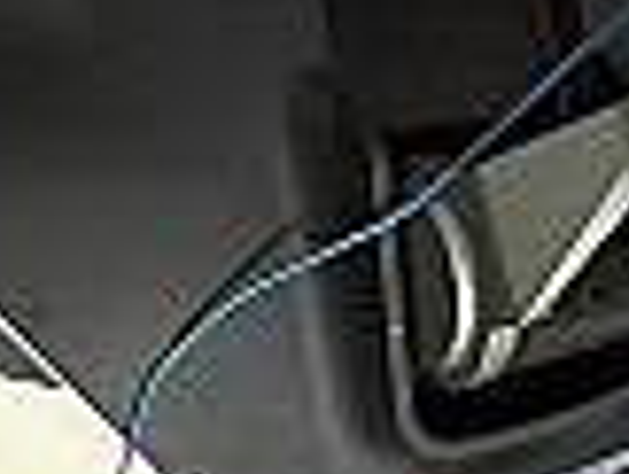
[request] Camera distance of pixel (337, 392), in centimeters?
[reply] 40.0
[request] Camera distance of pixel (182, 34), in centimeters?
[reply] 37.9
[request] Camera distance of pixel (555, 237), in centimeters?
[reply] 34.8
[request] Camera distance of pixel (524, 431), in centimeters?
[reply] 42.5
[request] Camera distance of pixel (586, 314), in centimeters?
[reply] 37.1
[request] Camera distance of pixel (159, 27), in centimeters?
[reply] 37.6
